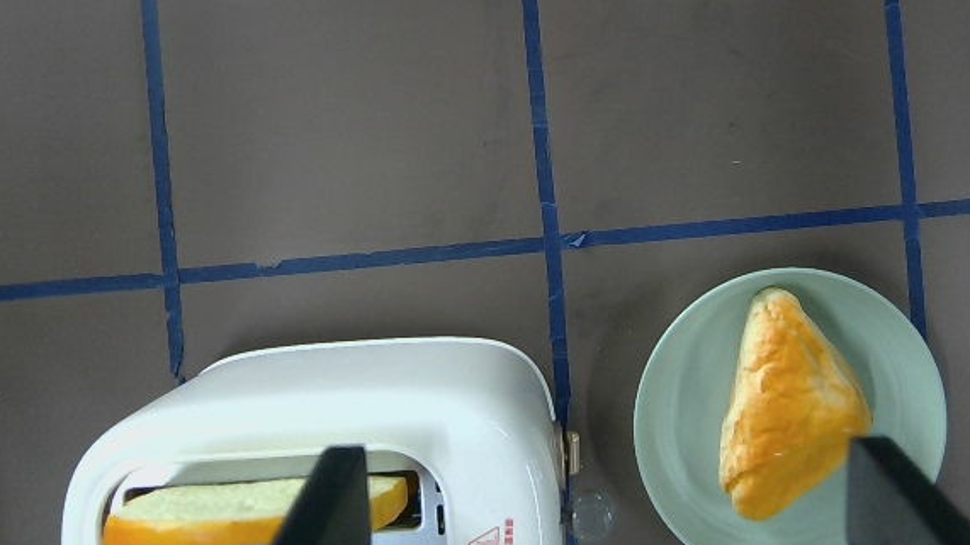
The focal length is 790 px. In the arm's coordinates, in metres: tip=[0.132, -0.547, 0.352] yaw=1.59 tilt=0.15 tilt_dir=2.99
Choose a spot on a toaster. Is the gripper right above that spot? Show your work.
Toaster: at (451, 415)
Going straight down, the gripper lands at: (551, 292)
Error right in the image ≈ -0.051 m
Error up in the image ≈ -0.039 m
Image right, in the arm's axes = (cos(yaw), sin(yaw)) = (cos(1.59), sin(1.59)) = (-0.019, 1.000)
Image up, in the arm's axes = (-sin(yaw), cos(yaw)) = (-1.000, -0.019)
Move = error right × image right + error up × image up = -0.051 × (-0.019, 1.000) + (-0.039) × (-1.000, -0.019) = (0.040, -0.050) m
Target = tip + move = (0.132, -0.547) + (0.040, -0.050) = (0.172, -0.597) m
Distance to move = √(0.040² + (-0.050)²) = 0.064 m
Lined up (within 0.02 m)? 0.064 ≥ 0.02, so no
